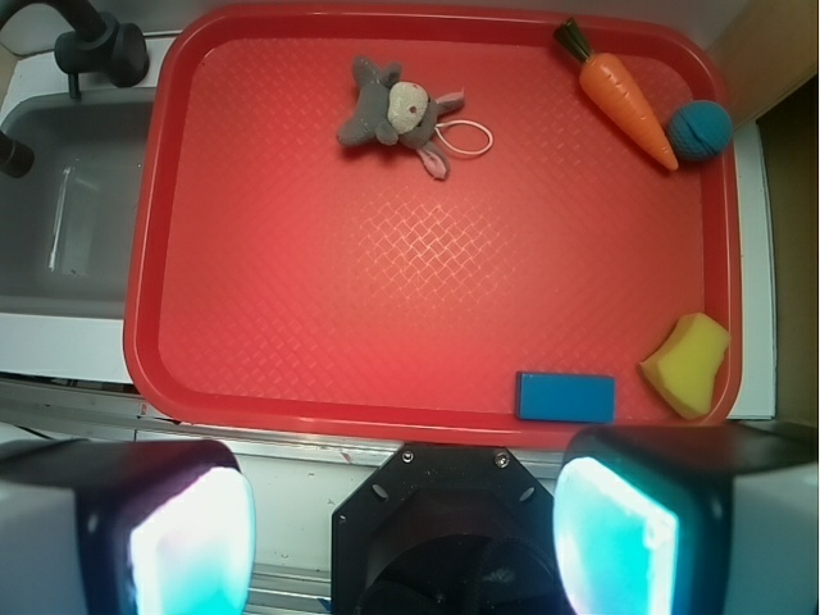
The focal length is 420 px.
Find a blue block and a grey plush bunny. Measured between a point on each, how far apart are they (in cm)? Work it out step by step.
Blue block: pixel (565, 396), depth ≈ 26.8 cm
Grey plush bunny: pixel (397, 113), depth ≈ 27.2 cm
Difference across the image ≈ 21.3 cm
Depth difference = 27.2 - 26.8 = 0.4 cm
Distance = √(difference across the image² + depth difference²) = √(21.3² + 0.4²) = 21.3 cm
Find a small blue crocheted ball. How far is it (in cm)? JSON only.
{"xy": [700, 130], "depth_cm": 27.1}
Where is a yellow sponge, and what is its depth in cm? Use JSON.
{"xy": [688, 365], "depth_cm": 26.2}
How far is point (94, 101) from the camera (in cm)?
32.8
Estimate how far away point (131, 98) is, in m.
0.327
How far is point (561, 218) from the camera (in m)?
0.299
